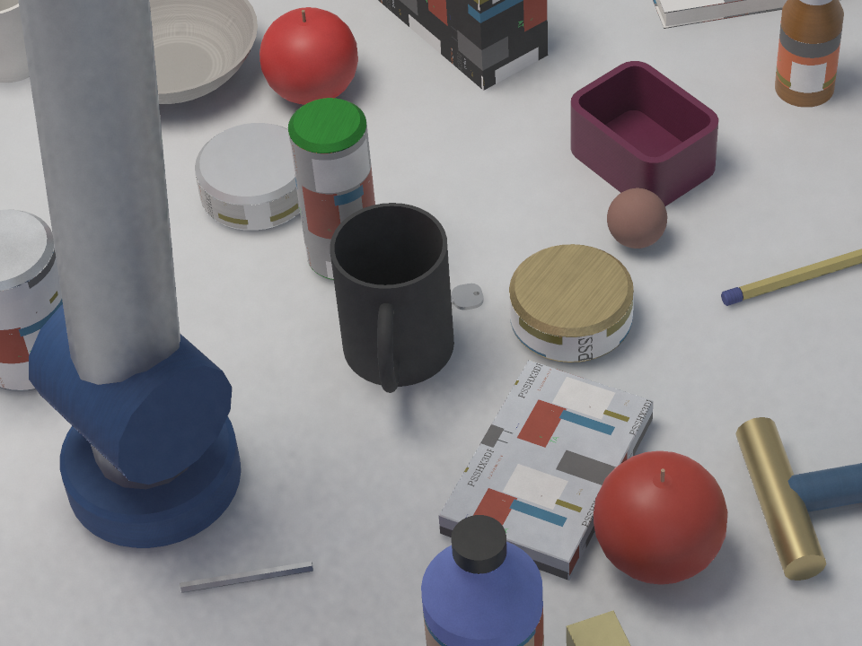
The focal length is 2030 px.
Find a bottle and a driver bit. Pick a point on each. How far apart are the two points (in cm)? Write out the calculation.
Bottle: pixel (482, 590), depth ≈ 110.8 cm
Driver bit: pixel (246, 577), depth ≈ 127.8 cm
Difference across the image ≈ 14.5 cm
Depth difference = 127.8 - 110.8 = 17.0 cm
Total distance = √(difference across the image² + depth difference²) = √(14.5² + 17.0²) = 22.3 cm
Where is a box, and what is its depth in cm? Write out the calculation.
Location: (549, 463)
Opposite edges: (485, 435), (597, 493)
Size in pixels = √((597 - 485)² + (493 - 435)²) = 126 px
True size ≈ 8.5 cm
Distance from the camera = focal length × true size / size in pixels = 2030 × 8.5 / 126 = 136.9 cm
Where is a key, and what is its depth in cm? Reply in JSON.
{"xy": [467, 296], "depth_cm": 142.7}
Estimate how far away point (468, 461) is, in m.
1.335
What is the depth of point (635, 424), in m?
1.321
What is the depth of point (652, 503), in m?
1.215
